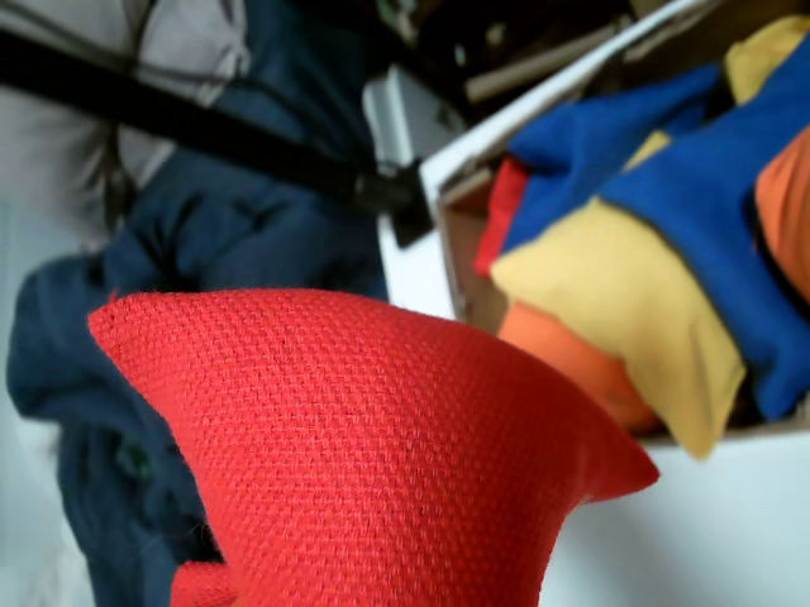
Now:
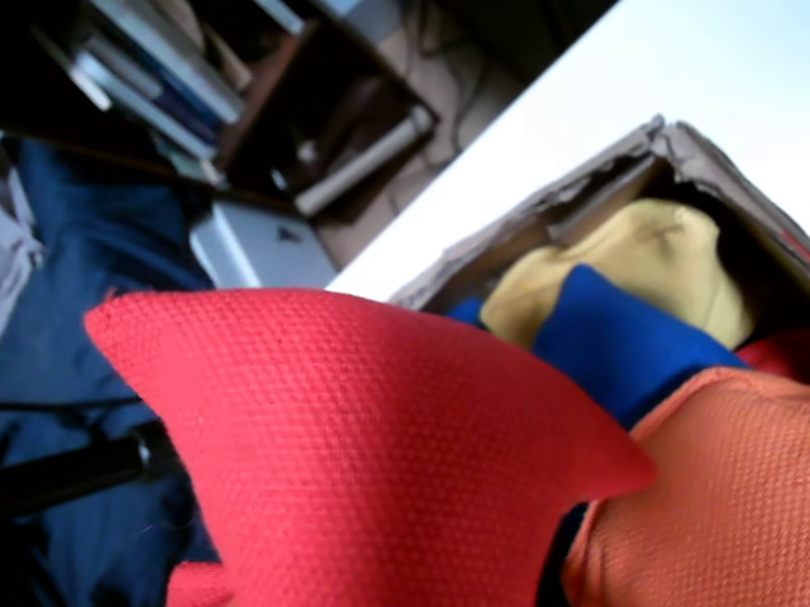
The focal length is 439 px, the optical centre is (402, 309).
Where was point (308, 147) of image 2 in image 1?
[498, 30]
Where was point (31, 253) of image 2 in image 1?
[239, 59]
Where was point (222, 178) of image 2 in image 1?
[413, 35]
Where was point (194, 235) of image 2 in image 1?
[367, 91]
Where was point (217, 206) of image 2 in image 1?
[393, 70]
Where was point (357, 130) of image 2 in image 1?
[552, 25]
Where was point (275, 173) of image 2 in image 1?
[458, 49]
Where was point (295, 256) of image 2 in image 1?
[444, 140]
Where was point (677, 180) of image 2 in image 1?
out of view
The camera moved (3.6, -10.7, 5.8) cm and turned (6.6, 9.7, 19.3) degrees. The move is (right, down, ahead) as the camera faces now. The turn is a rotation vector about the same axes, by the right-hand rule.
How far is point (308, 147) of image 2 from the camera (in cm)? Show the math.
Same point in image 1: (498, 30)
Lens distortion: small
Corrected for the turn = (498, 30) rotated by (-6.6, -9.7, -19.3) degrees = (338, 94)
Shift in y = 94 - 147 = -53 px
Pixels from centre = 94 - 309 = -215 px
Depth = (focal length · move down - pixels from centre · move ahead) / shift = (439 · (-10.7) - (-215) · 5.8) / (-53) = (-4697.3 - (-1247)) / (-53) = -3450.3 / (-53) = 65.1 cm
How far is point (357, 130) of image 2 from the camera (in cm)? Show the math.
Same point in image 1: (552, 25)
Lens distortion: small
Corrected for the turn = (552, 25) rotated by (-6.6, -9.7, -19.3) degrees = (383, 79)
Shift in y = 79 - 130 = -51 px
Pixels from centre = 79 - 309 = -230 px
Depth = (focal length · move down - pixels from centre · move ahead) / shift = (439 · (-10.7) - (-230) · 5.8) / (-51) = (-4697.3 - (-1334)) / (-51) = -3363.3 / (-51) = 65.9 cm
